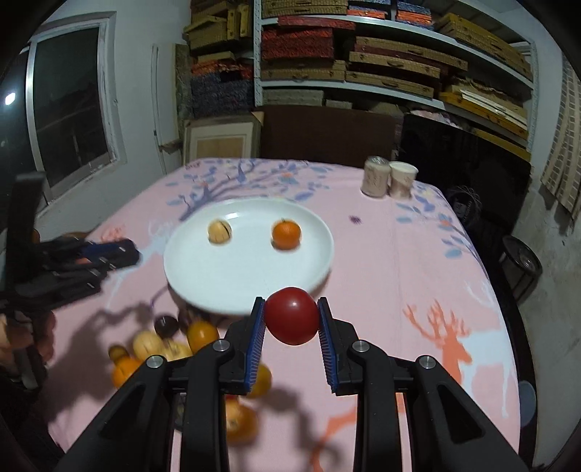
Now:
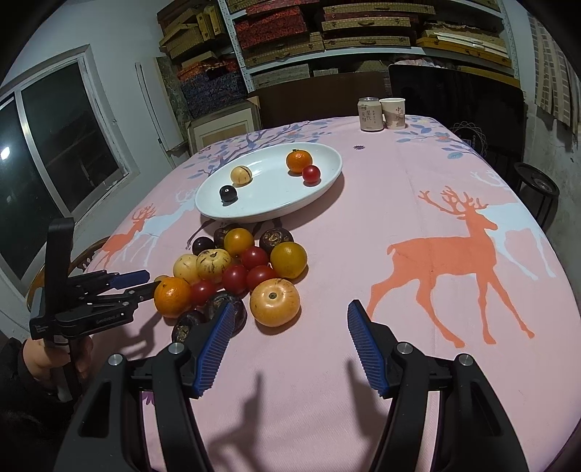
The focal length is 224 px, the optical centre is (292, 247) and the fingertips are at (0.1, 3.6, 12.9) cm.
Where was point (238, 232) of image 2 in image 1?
[203, 328]
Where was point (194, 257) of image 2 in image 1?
[155, 340]
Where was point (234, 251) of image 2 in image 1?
[197, 348]
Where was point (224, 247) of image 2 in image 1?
[188, 336]
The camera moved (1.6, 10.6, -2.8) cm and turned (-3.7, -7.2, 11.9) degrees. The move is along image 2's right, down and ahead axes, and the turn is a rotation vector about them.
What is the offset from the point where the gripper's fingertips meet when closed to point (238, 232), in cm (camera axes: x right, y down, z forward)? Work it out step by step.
In image 1: (203, 328)
Lens distortion: too large to triangulate
Estimated depth ≈ 25.5 cm
Right of the camera = (x - centre x) · depth / focal length = (238 - 292) · 25.5 / 224 = -6.1 cm
Down from the camera = (y - centre y) · depth / focal length = (232 - 247) · 25.5 / 224 = -1.7 cm
Offset = (right, down, depth) - fingertips = (-6.1, -1.7, 25.5) - (0.1, 3.6, 12.9) = (-6.2, -5.3, 12.6) cm
Would closing now pinch that exact spot? no
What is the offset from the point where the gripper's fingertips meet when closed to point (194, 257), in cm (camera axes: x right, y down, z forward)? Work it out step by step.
In image 1: (155, 340)
Lens distortion: too large to triangulate
Estimated depth ≈ 25.4 cm
Right of the camera ≈ -11.9 cm
Down from the camera ≈ 1.2 cm
Offset = (right, down, depth) - fingertips = (-11.9, 1.2, 25.4) - (0.1, 3.6, 12.9) = (-12.0, -2.4, 12.5) cm
Would closing now pinch that exact spot? no
